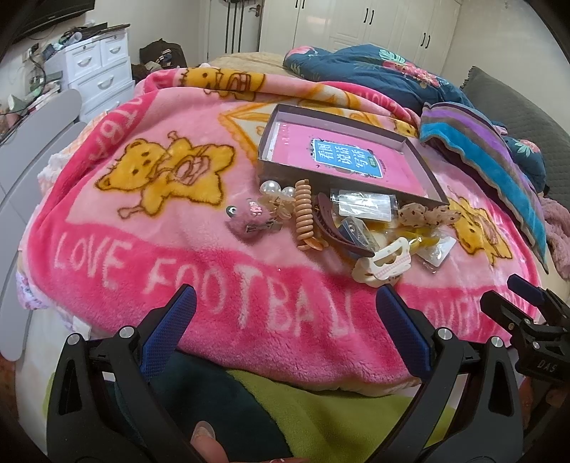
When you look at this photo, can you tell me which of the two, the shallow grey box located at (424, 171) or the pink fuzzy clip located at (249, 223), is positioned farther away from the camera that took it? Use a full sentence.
Between the pink fuzzy clip located at (249, 223) and the shallow grey box located at (424, 171), the one that lies farther from the camera is the shallow grey box.
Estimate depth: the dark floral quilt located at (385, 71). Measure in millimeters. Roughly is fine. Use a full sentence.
The camera's distance to the dark floral quilt located at (385, 71) comes out to 554 mm.
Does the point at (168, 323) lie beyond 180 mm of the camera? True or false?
false
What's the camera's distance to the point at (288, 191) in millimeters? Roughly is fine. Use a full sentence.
The point at (288, 191) has a depth from the camera of 248 mm.
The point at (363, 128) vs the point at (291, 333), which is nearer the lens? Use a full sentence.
Out of the point at (363, 128) and the point at (291, 333), closest to the camera is the point at (291, 333).
